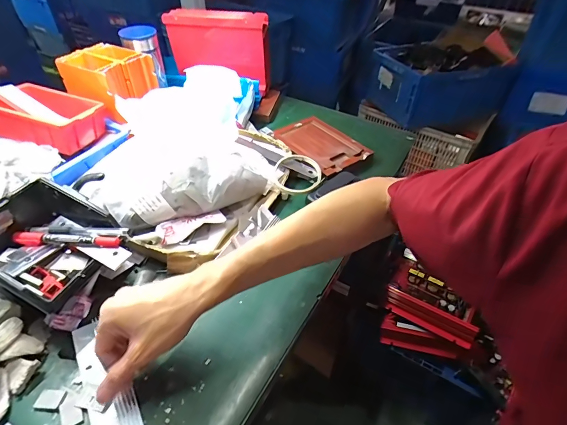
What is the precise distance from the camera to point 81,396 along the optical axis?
34.4 centimetres

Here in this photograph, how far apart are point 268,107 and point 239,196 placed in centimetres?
30.7

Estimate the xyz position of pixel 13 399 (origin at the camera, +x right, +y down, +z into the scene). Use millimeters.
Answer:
(-268, 185, 342)

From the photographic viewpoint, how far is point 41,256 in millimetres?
405

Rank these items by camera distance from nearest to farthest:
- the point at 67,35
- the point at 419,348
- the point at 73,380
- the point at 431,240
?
the point at 431,240
the point at 73,380
the point at 419,348
the point at 67,35

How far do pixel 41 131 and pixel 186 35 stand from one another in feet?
1.390

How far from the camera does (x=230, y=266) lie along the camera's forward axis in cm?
32.1

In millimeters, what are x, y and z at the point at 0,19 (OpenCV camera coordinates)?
(-1445, -986, 1761)

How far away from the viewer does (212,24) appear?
0.641m

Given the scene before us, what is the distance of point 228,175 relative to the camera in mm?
516

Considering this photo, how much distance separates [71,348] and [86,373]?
4.0 centimetres

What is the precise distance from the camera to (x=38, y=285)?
0.383 meters

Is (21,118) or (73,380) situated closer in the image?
(73,380)

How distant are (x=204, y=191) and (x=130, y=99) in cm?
22.2

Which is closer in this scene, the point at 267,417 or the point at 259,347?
the point at 259,347

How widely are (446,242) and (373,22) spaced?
188.3cm

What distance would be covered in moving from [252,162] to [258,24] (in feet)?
0.915

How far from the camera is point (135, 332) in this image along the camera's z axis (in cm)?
31.4

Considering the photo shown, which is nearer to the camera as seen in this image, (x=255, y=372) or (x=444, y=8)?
(x=255, y=372)

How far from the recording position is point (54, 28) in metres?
2.083

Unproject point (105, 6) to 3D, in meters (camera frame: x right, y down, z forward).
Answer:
(-0.798, -0.928, 1.547)

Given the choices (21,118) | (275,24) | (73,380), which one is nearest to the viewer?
(73,380)

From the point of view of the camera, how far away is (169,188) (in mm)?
474
